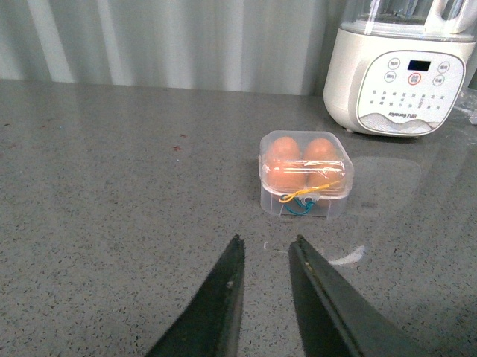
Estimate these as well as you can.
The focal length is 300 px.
To get my fingers lined up with the egg at (x=284, y=149), which way and how far do I move sideways? (in inches) Answer in a sentence.
That's 2 inches to the right.
How far ahead, along the approach direction, is the egg at (x=284, y=149) from the gripper fingers? (in inches) Tell me briefly.
9 inches along the approach axis.
Left or right of the gripper: the box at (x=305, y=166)? Tell me briefly.
Right.
